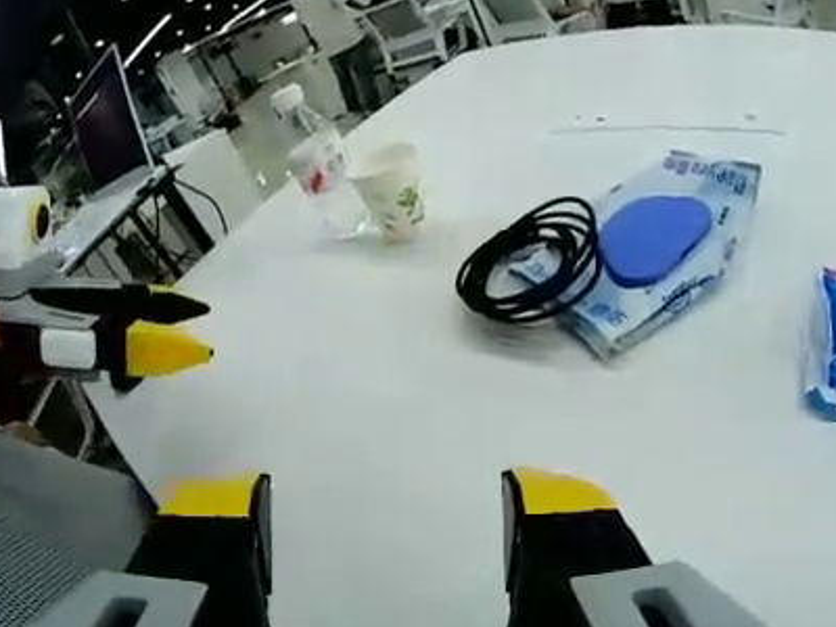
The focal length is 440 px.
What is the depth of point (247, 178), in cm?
210.7
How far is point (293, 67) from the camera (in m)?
4.46
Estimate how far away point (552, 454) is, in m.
0.21
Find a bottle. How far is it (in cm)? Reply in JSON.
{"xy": [318, 161], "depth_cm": 42.5}
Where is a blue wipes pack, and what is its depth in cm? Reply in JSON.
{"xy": [676, 222], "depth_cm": 27.2}
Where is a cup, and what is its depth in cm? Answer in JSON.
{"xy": [387, 180], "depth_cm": 38.3}
